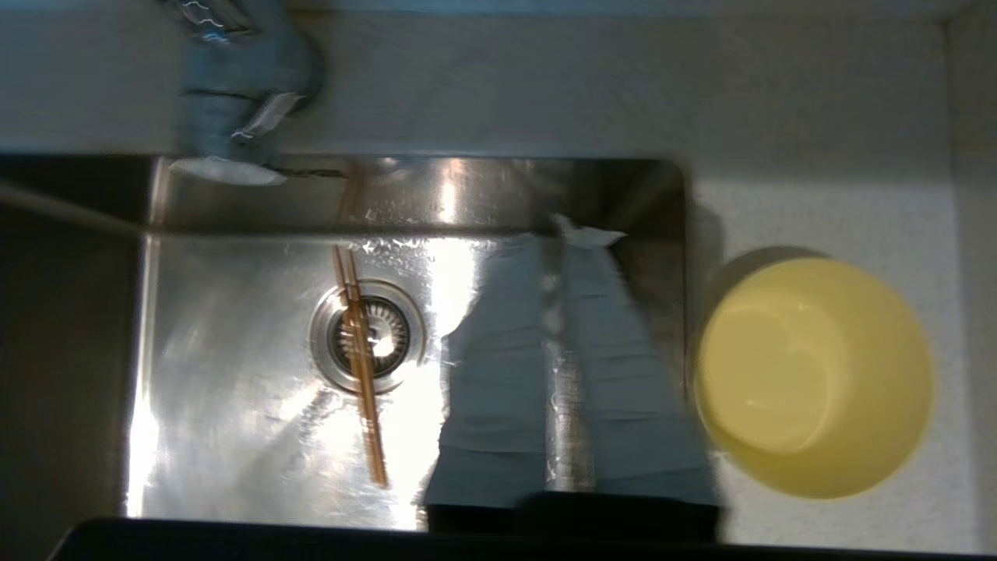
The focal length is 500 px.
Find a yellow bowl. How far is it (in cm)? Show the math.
Position in the image: (815, 375)
Edges: (751, 475), (880, 282)
Apparent size = sqrt((880 - 751)**2 + (475 - 282)**2) = 232 px
Physical size ~ 13.2 cm
Distance from the camera = focal length * physical size / apparent size = 500 * 13.2 / 232 = 28.4 cm
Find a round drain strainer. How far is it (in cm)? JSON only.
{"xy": [396, 332], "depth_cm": 52.5}
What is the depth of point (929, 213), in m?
0.315
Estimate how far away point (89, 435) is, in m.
0.464
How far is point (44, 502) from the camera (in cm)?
42.0
